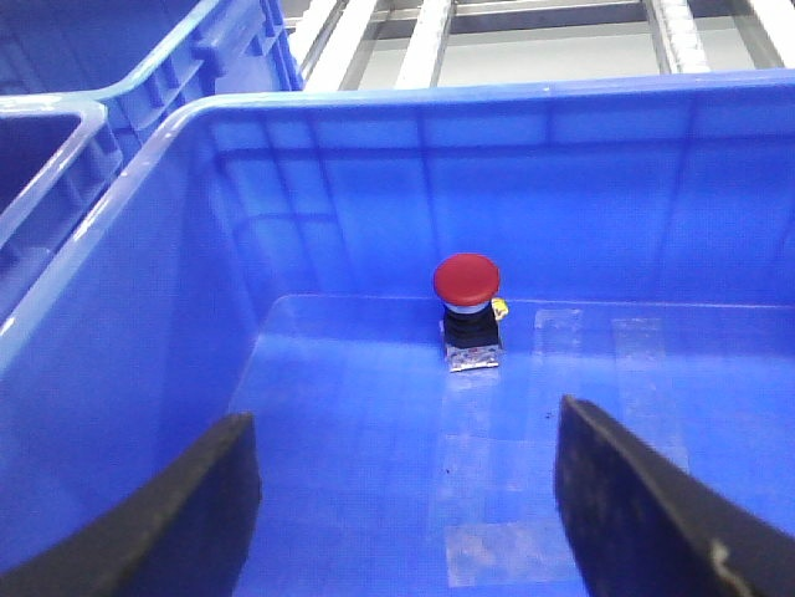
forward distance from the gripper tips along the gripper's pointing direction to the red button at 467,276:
0.221 meters
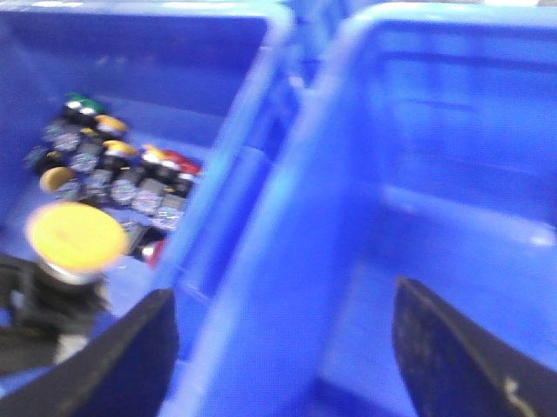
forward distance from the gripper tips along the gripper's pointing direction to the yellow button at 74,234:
0.070 meters
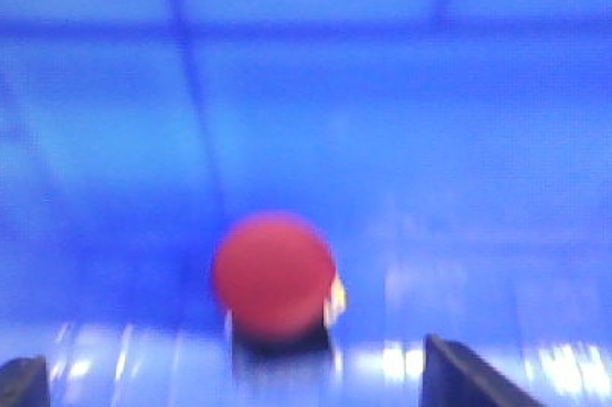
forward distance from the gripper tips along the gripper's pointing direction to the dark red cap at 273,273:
0.100 meters
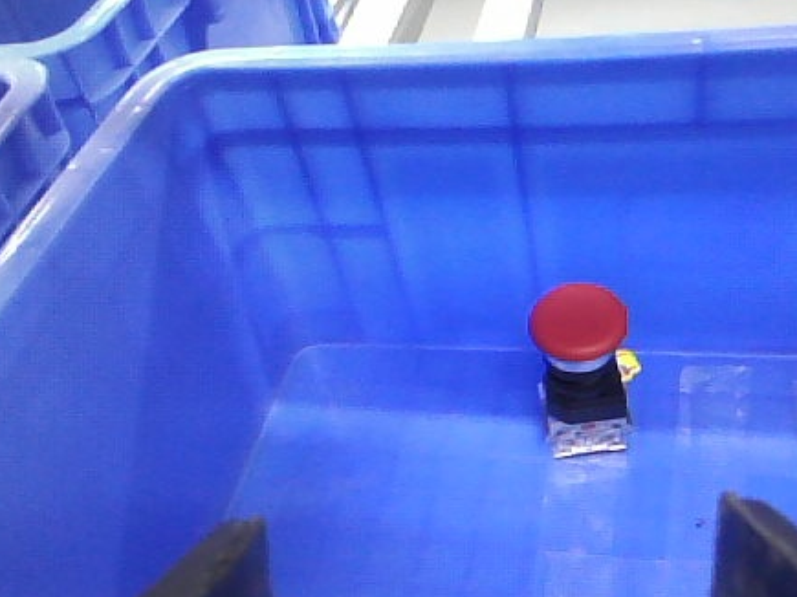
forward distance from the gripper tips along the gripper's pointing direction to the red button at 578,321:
0.219 meters
